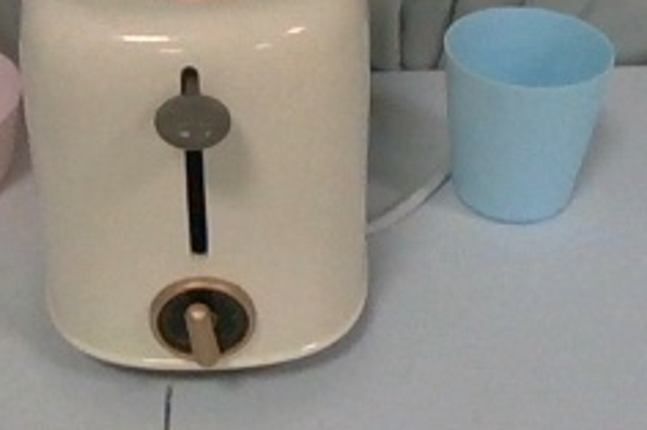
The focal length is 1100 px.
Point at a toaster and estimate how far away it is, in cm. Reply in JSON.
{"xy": [193, 86], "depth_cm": 36.2}
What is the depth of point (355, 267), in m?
0.42
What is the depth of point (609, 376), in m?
0.44
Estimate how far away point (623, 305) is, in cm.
46.9
